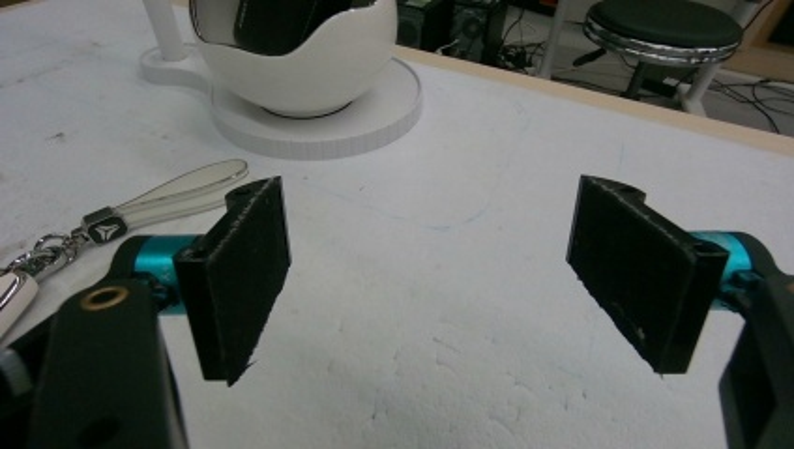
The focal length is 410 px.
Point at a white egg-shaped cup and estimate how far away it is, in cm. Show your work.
Location: (304, 83)
Opposite edges: (215, 78), (391, 51)
Size in the image = √((391 - 215)² + (78 - 51)²) = 178 px
Real size ≈ 11.5 cm
Distance from the camera = focal length · real size / size in the image = 410 · 11.5 / 178 = 26.5 cm
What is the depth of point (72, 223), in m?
0.229
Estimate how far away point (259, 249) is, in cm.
9.3
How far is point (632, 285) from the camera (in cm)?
8.7
